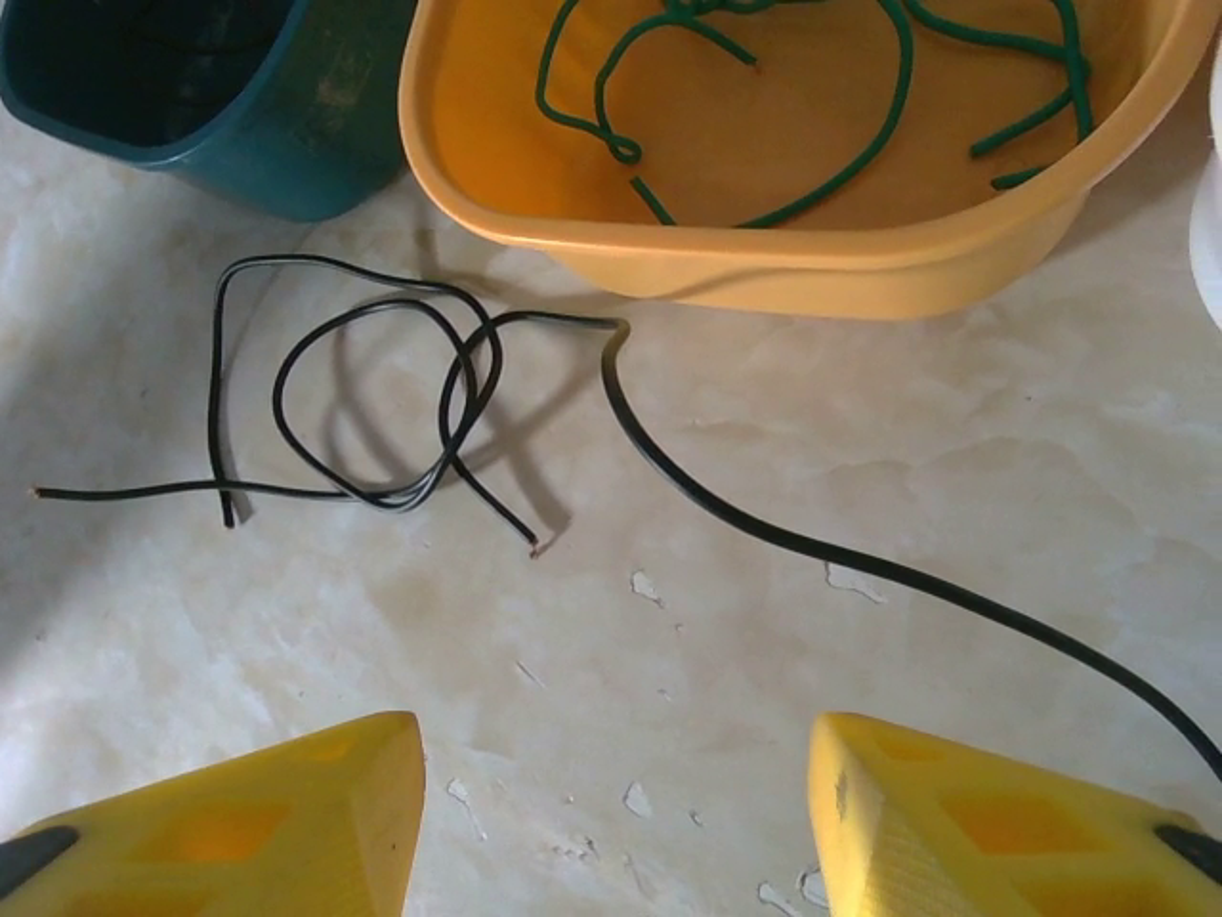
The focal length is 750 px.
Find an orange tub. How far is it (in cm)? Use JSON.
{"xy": [575, 201], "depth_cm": 22.6}
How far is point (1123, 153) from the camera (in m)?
0.12
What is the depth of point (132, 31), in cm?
29.8
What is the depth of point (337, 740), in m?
0.08
